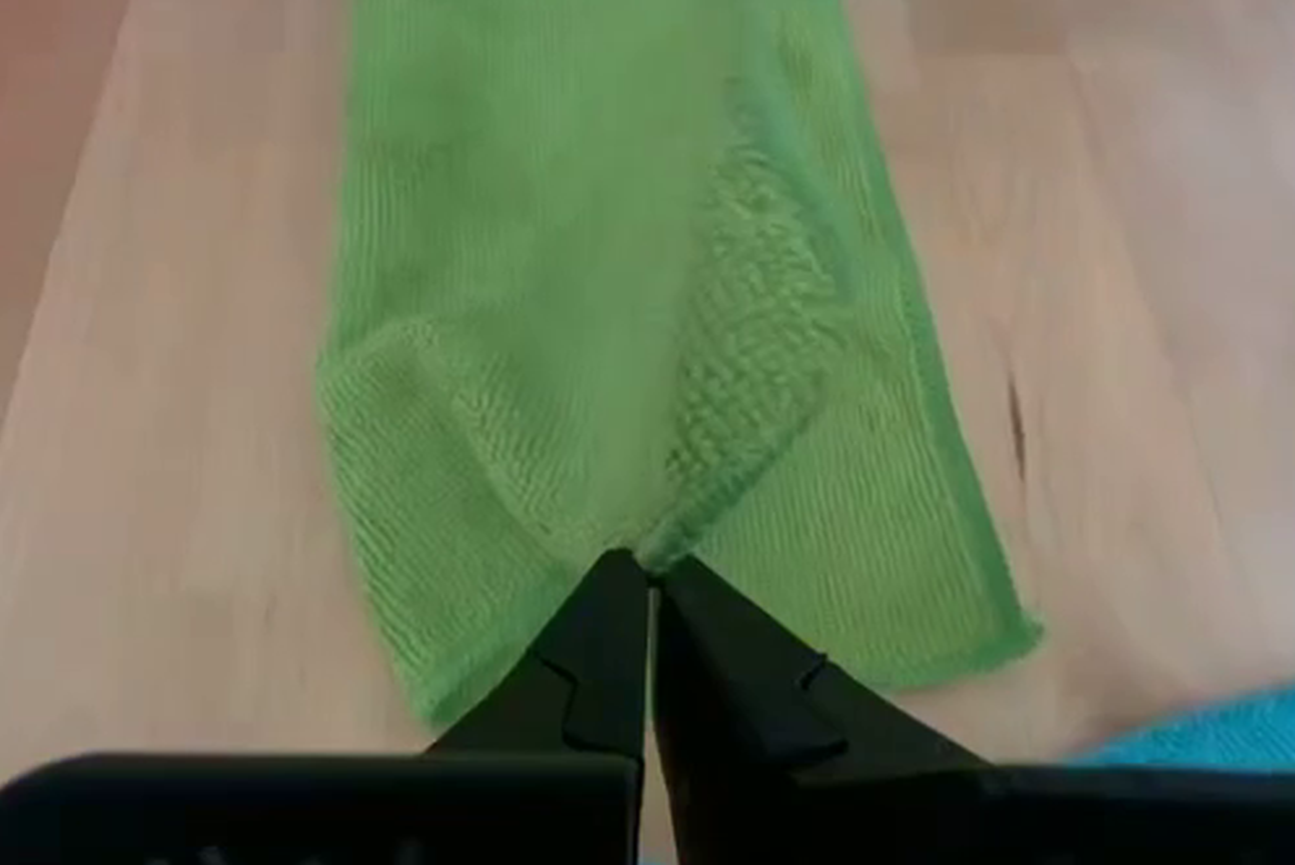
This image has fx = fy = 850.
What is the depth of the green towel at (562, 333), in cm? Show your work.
True span: about 15.6 cm
Endpoints: (324, 352), (922, 305)
Span in pixels = sqrt((922 - 324)^2 + (352 - 305)^2) = 600 px
Depth = focal length * true span / span in pixels = 850 * 15.6 / 600 = 22.1 cm
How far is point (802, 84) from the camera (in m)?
0.254
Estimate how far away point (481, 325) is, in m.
0.215
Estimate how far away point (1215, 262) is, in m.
0.235
